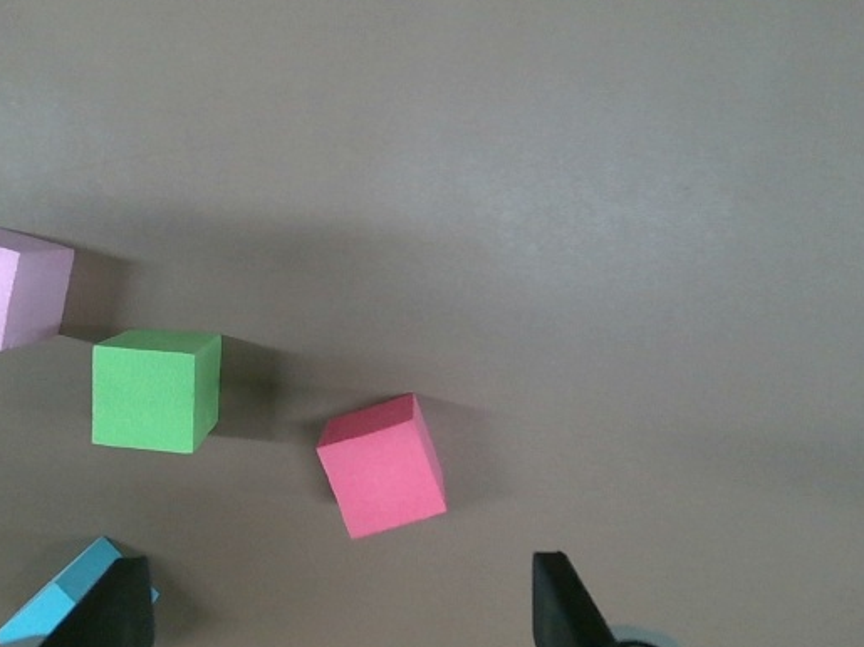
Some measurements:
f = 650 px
**Question:** For a person facing the camera, which one is on their left, the green block at (153,374) or the pink block at (376,450)?
**Answer:** The pink block

**Question:** If the photo were rotated a quarter turn counterclockwise, would the cube at (52,604) end up nearer the top or bottom?
**Answer:** Bottom

**Question:** Which one, the cube at (52,604) or the pink block at (376,450), is not the leftmost of the two?
**Answer:** The pink block

**Question:** If an object sitting exactly at the photo's centre swapped places with the green block at (153,374), which way would the green block at (153,374) move, right or left?
**Answer:** Right

